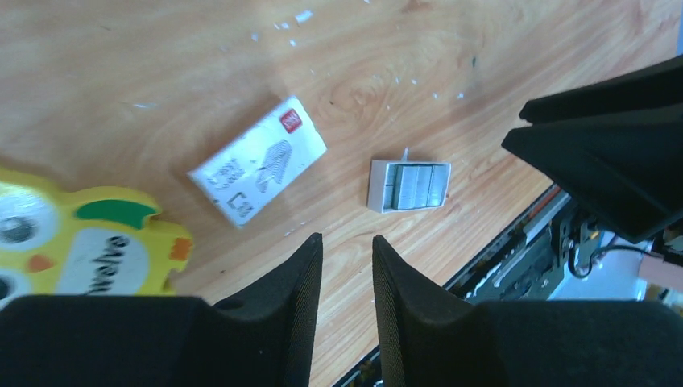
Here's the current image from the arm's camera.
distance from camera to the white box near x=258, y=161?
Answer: 145mm
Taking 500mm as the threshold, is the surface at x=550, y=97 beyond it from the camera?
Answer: no
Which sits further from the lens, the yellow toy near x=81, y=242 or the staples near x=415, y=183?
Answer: the staples
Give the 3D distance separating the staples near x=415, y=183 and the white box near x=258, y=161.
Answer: 103mm
